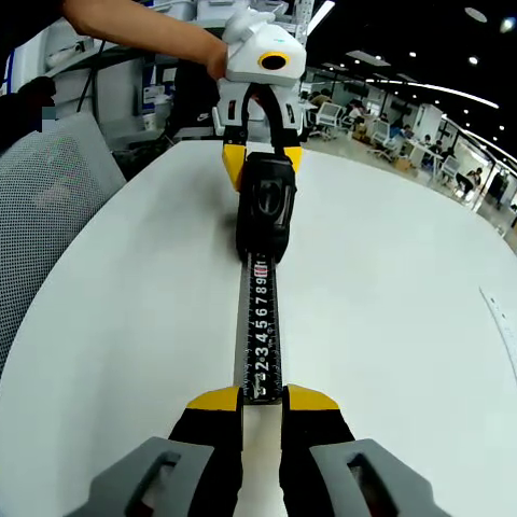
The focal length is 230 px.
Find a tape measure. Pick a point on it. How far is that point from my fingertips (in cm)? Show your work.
Where the fingertips would meet: pixel (269, 378), depth ~ 12.5 cm
Tape measure: pixel (262, 387), depth ~ 12.0 cm
Ahead = object depth - fingertip depth = 12.0 - 12.5 = -0.5 cm
Right of the fingertips ~ -0.4 cm
Down from the fingertips ~ 0.3 cm
Distance = sqrt(ahead**2 + right**2 + down**2) = sqrt((-0.5)**2 + (-0.4)**2 + 0.3**2) = 0.7 cm
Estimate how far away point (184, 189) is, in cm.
29.8
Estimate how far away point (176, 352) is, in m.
0.140
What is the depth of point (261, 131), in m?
0.890
